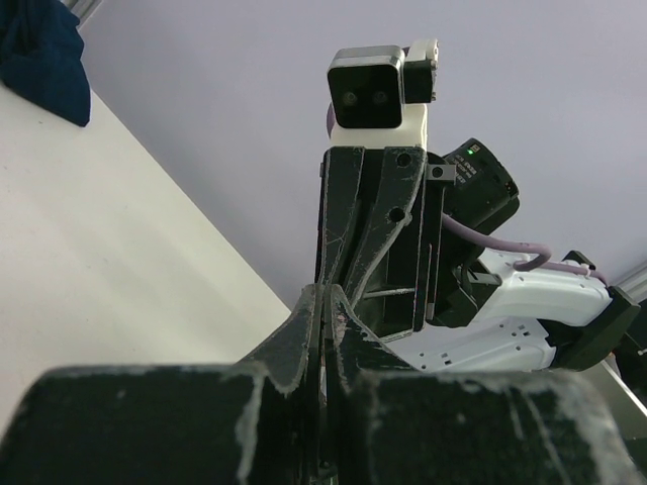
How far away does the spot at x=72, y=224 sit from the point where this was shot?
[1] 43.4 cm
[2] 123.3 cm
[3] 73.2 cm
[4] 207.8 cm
1
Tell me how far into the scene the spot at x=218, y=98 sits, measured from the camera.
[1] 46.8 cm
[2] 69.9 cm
2
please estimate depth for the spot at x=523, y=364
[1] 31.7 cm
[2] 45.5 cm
2
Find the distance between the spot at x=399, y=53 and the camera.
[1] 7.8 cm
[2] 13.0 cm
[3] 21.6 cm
3
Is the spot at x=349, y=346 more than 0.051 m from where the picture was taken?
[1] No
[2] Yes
2
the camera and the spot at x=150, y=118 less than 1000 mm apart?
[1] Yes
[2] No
1
